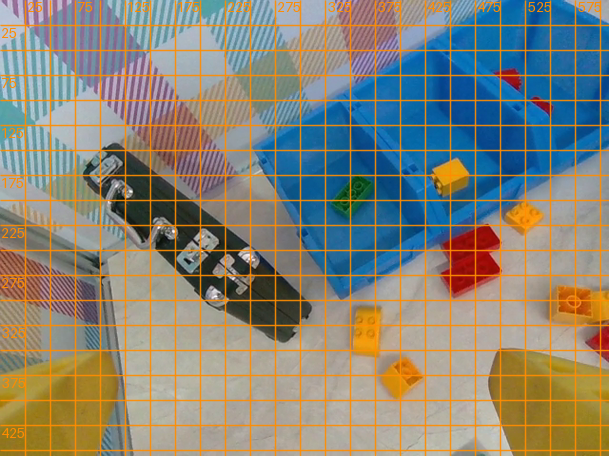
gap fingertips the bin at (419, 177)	0.386m.
